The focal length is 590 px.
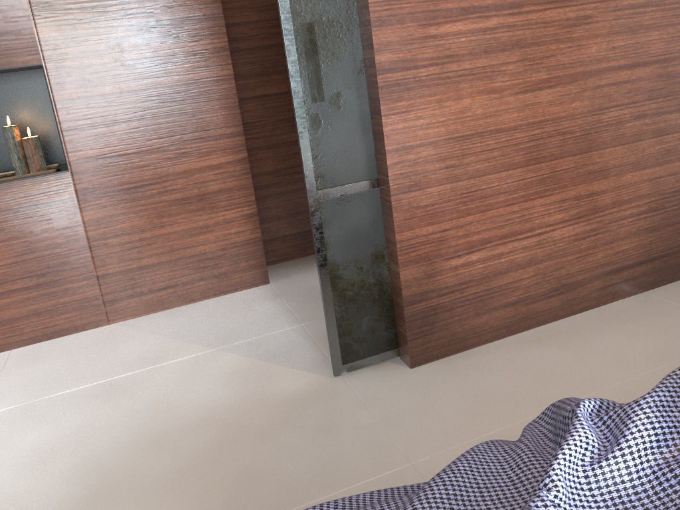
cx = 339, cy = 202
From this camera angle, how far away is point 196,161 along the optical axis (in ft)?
9.76

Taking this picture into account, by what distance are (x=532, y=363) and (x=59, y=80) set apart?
2359 millimetres

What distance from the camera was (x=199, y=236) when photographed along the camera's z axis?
10.0 feet

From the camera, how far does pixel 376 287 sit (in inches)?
85.6

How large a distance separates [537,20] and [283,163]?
1751 mm

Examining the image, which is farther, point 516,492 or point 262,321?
point 262,321

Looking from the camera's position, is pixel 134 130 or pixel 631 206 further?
pixel 134 130

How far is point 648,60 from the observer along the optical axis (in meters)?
2.31

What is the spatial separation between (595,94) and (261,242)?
5.90 feet

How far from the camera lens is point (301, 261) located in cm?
352

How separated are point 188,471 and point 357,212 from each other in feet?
3.25

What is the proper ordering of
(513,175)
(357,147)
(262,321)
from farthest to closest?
(262,321) → (513,175) → (357,147)

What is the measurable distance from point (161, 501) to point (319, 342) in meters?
0.95

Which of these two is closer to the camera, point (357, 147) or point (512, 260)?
point (357, 147)

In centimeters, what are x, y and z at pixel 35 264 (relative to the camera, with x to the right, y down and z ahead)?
(-145, 30, 280)

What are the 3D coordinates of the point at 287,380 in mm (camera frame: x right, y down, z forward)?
(-197, 671, 2218)

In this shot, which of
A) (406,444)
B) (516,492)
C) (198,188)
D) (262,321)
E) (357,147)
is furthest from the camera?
(198,188)

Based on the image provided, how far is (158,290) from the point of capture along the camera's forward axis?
303cm

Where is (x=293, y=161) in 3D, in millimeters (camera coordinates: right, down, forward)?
(-277, -242, 3465)

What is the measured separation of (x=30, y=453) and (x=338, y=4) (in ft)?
5.98

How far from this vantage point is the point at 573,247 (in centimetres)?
235

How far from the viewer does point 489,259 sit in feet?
7.26

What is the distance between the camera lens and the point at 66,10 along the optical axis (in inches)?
105
